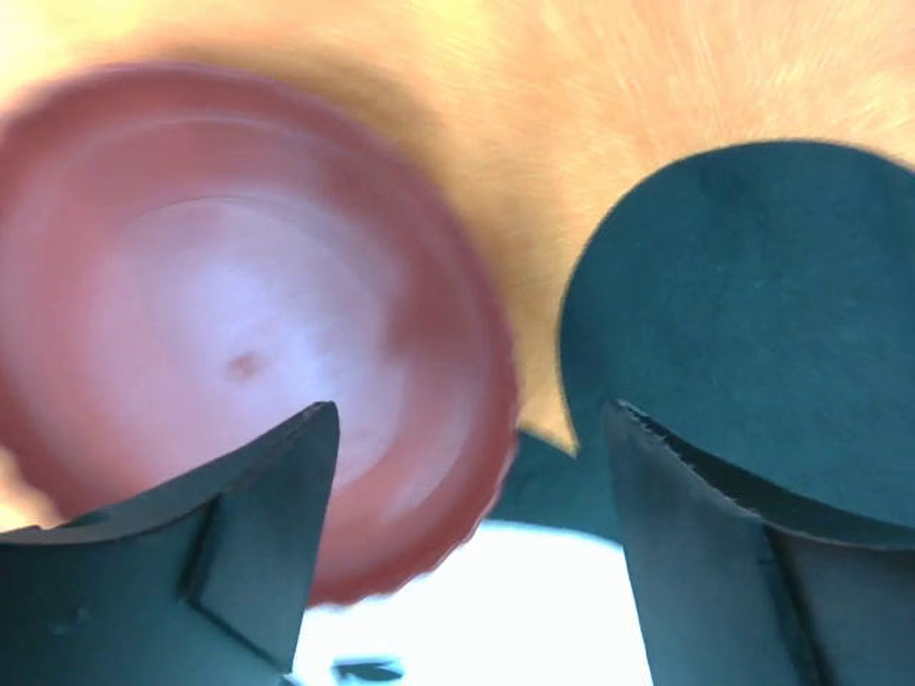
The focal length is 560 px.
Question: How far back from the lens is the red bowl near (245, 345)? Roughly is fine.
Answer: around 18 centimetres

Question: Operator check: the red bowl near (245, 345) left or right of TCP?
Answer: left

